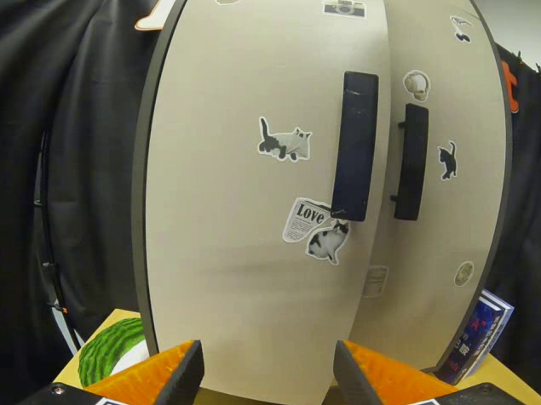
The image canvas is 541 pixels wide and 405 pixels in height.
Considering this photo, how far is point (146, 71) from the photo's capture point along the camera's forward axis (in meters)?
0.612

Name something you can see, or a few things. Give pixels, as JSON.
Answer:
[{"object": "dark vertical handle", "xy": [355, 146]}]

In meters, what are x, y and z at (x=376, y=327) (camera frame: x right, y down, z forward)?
(0.142, 0.185, 0.304)

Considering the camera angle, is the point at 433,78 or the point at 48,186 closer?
the point at 433,78

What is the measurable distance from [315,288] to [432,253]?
166mm

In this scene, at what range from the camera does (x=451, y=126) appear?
0.260 meters

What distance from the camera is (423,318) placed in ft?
1.005

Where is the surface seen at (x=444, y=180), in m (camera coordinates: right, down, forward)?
(0.202, -0.034, 0.271)

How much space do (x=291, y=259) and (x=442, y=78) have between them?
0.299 metres

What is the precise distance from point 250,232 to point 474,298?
362mm

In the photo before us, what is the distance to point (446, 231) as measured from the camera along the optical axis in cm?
28.3

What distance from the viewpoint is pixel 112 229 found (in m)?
0.651

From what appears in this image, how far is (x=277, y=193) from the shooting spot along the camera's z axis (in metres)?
0.233

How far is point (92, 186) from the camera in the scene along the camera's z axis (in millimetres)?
615

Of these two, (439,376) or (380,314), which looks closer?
(380,314)

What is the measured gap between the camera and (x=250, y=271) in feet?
0.808

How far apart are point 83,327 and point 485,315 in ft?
3.460

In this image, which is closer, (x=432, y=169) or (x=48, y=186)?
(x=432, y=169)
